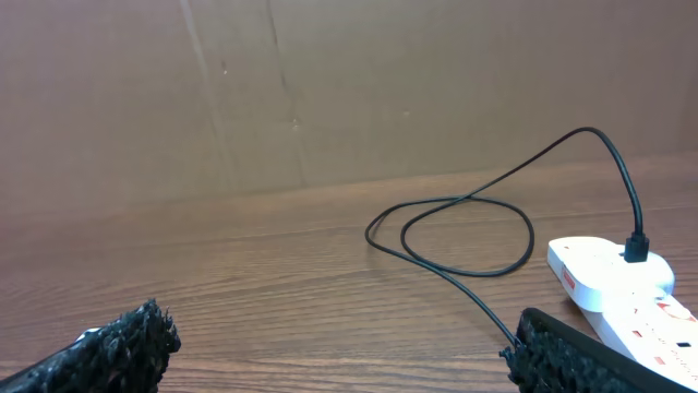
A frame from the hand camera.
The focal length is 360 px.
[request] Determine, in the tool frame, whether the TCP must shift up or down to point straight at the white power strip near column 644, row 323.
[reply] Down
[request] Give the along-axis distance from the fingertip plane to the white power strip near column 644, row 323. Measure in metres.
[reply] Approximately 0.128 metres
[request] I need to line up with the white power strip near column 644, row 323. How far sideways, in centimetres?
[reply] 22.1 centimetres right
